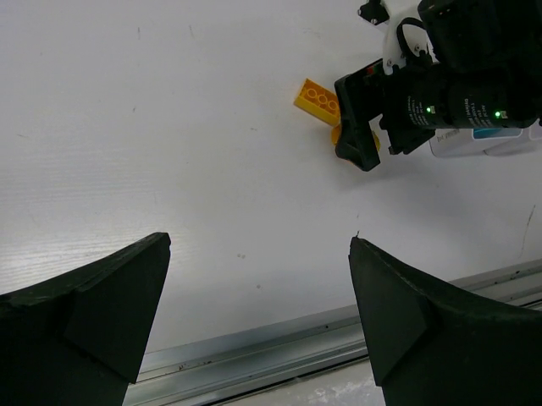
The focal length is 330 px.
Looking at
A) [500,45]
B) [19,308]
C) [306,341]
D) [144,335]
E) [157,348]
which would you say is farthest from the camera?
[306,341]

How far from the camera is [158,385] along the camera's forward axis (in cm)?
34.1

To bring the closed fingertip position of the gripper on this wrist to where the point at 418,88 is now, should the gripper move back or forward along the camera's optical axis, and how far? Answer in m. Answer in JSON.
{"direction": "forward", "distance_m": 0.146}

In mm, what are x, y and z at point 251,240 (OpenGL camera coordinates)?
(-23, -41, -393)

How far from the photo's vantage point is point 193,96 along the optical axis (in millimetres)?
407

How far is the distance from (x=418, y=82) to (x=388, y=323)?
0.863 feet

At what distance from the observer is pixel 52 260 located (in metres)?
0.331

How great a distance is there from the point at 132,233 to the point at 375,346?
308 millimetres

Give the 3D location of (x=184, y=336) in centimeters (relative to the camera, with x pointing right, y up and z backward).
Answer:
(-9.3, -13.9, -35.3)

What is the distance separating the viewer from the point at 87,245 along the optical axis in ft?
1.125

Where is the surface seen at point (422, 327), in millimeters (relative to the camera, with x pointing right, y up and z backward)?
(36, -29, -78)

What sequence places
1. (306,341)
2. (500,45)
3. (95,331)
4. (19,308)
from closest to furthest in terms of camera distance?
(19,308) → (95,331) → (500,45) → (306,341)

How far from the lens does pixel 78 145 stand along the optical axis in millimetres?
359

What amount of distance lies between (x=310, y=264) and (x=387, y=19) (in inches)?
10.68

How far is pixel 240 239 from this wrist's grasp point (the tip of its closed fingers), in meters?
0.243

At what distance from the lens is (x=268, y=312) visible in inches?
15.08

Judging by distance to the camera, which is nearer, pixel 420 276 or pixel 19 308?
pixel 19 308

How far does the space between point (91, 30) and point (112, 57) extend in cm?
4.0

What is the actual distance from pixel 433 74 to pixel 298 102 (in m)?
0.186

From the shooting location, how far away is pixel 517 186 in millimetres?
536

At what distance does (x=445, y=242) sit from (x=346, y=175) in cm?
17.6

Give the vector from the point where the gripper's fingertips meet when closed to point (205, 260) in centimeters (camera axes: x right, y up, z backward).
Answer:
(-6.8, -4.4, -22.5)

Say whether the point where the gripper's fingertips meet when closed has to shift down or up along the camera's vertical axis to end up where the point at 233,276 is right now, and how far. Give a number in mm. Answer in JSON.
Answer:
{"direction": "down", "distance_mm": 63}

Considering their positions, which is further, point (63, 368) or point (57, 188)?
point (57, 188)

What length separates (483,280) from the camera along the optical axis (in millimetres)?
484

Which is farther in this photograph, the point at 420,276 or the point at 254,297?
the point at 254,297

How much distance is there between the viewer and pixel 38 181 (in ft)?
1.119
